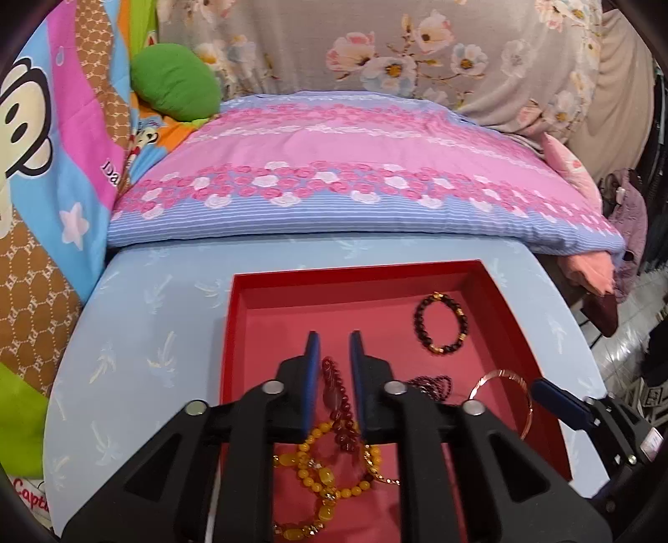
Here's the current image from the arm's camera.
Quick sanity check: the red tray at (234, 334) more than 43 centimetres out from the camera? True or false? False.
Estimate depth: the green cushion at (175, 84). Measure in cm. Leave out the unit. 44.5
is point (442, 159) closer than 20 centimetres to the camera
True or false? False.
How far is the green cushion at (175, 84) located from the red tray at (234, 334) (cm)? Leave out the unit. 69.5
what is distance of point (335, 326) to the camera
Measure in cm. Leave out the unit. 22.8
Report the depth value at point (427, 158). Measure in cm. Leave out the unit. 45.2
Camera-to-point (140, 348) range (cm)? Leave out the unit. 19.5
